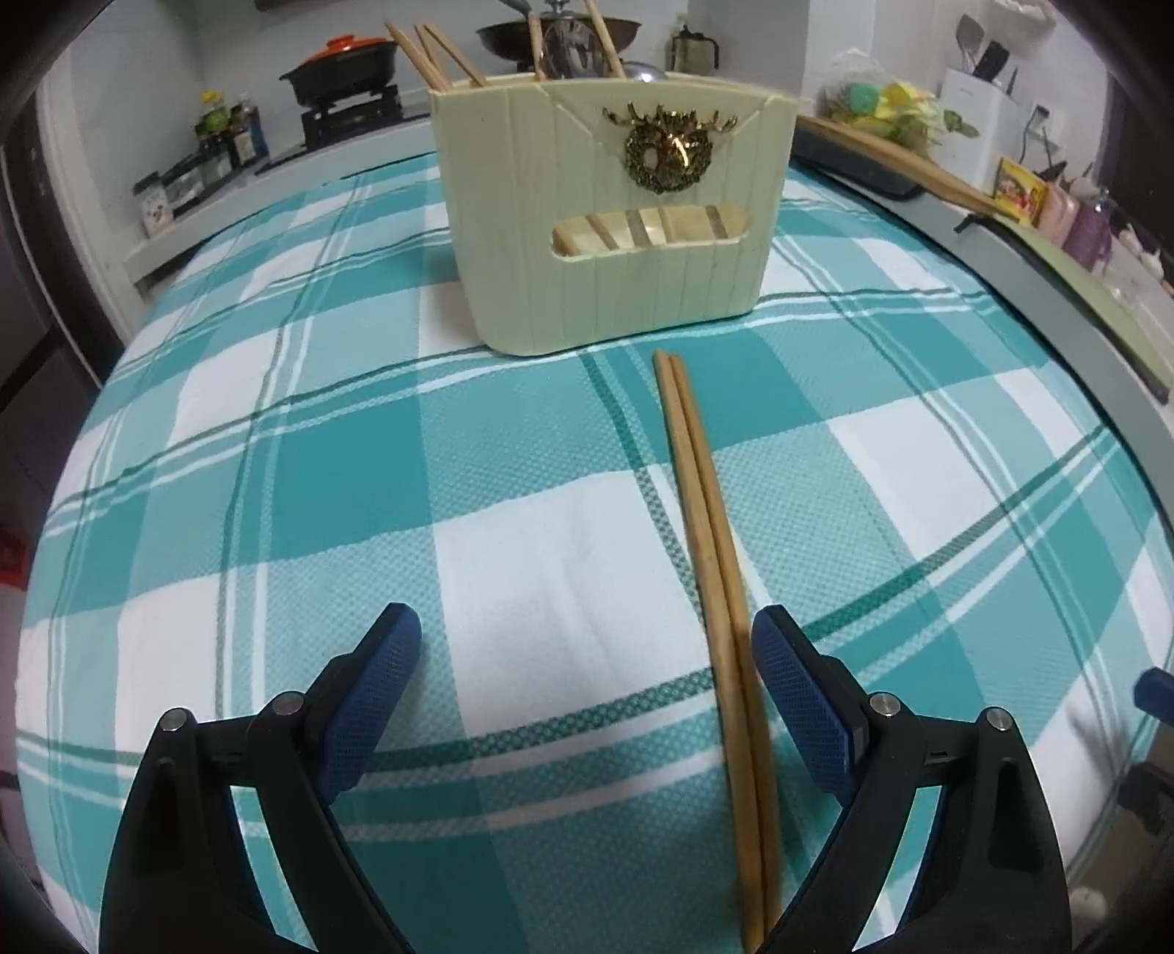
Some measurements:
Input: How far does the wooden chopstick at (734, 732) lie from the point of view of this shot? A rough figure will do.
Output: Estimated at 107 mm.
